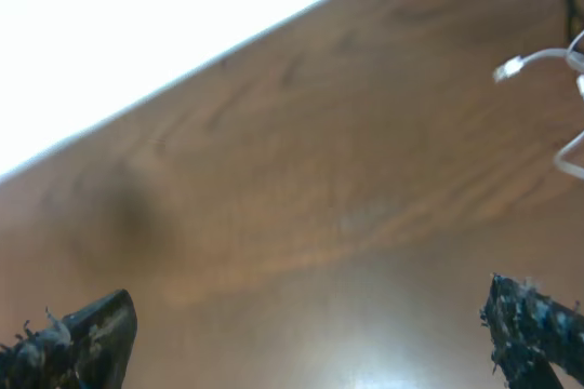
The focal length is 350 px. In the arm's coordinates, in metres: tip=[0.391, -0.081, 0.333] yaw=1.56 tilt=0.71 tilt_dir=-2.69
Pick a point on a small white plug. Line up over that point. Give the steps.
Small white plug: pixel (504, 71)
Where the gripper would land: (407, 276)
Error right in the image ≈ 0.119 m
Error up in the image ≈ 0.230 m
Image right, in the arm's axes = (cos(yaw), sin(yaw)) = (cos(1.56), sin(1.56)) = (0.011, 1.000)
Image up, in the arm's axes = (-sin(yaw), cos(yaw)) = (-1.000, 0.011)
Move = error right · image right + error up · image up = 0.119 · (0.011, 1.000) + 0.230 · (-1.000, 0.011) = (-0.229, 0.122) m
New position = tip + move = (0.391, -0.081) + (-0.229, 0.122) = (0.162, 0.041) m
Length of the move = √((-0.229)² + 0.122²) = 0.259 m
Lined up already (within 0.02 m)? 0.259 ≥ 0.02, so no
